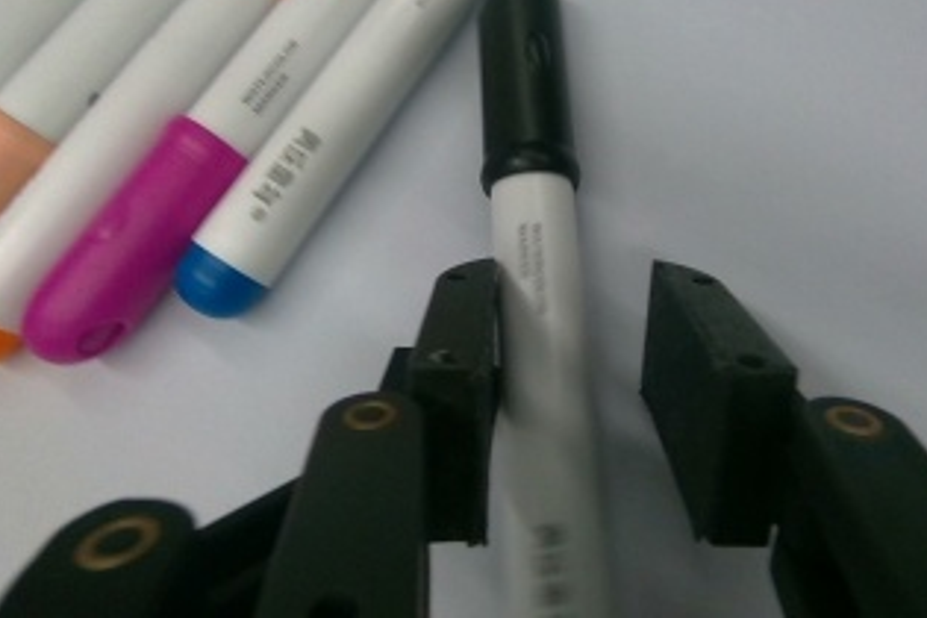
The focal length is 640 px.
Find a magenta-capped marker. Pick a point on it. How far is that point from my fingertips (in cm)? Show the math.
Where the fingertips would meet: pixel (559, 302), depth ≈ 11.2 cm
Magenta-capped marker: pixel (98, 292), depth ≈ 10.8 cm
Ahead = object depth - fingertip depth = 10.8 - 11.2 = -0.4 cm
Right of the fingertips ≈ -7.9 cm
Down from the fingertips ≈ -0.2 cm
Straight-line distance = sqrt(ahead^2 + right^2 + down^2) = sqrt((-0.4)^2 + (-7.9)^2 + (-0.2)^2) = 7.9 cm
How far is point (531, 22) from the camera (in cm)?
11.8
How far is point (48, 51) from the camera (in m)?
0.121
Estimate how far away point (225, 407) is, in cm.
11.5
